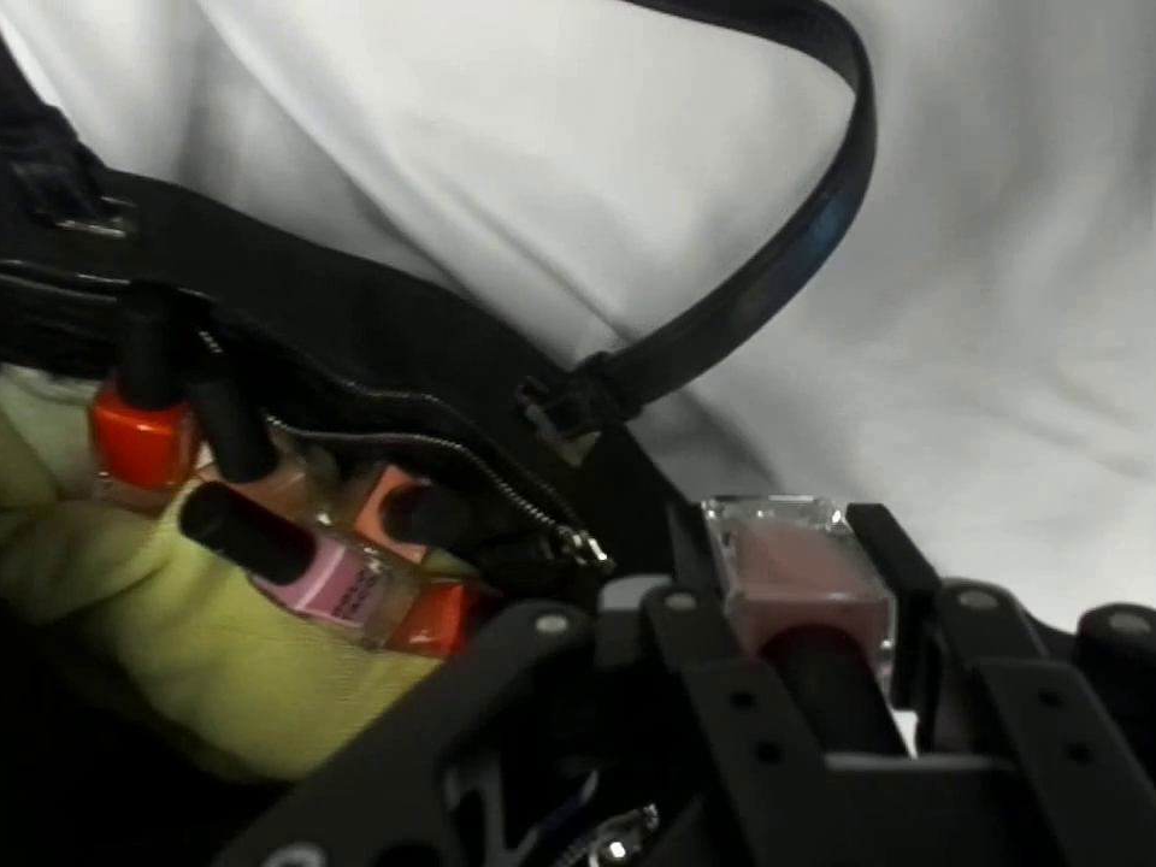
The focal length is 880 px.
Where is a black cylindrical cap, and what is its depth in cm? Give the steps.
Pixel: (263, 543)
Edge pixels: (185, 500), (308, 568)
Span in the image = sqrt((308 - 185)^2 + (568 - 500)^2) = 141 px
True span: about 3.8 cm
Distance from the camera = focal length * true span / span in the image = 880 * 3.8 / 141 = 23.7 cm
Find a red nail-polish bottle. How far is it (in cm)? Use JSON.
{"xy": [146, 441], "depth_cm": 25.9}
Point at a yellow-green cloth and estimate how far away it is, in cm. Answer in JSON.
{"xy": [258, 688], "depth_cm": 28.7}
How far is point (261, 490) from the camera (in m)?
0.26
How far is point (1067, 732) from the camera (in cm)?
9.2
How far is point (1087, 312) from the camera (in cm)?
25.6
